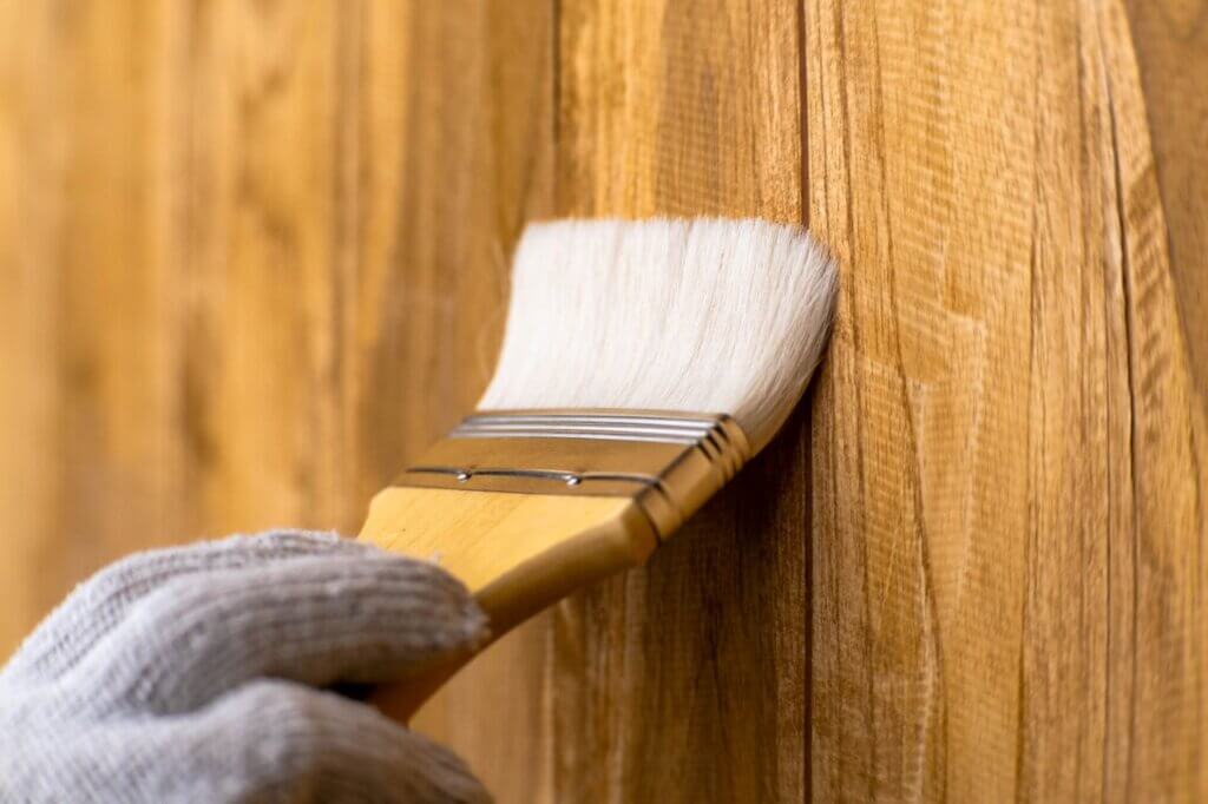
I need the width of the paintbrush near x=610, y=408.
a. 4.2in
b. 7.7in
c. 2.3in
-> c
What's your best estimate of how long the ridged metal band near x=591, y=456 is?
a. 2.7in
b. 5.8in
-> a
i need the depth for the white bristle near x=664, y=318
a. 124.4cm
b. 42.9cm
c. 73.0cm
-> b
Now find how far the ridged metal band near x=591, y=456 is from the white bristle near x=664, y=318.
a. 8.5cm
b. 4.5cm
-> b
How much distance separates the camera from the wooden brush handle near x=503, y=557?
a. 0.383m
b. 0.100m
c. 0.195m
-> a
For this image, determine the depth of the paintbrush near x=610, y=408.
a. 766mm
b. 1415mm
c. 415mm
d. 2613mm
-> c
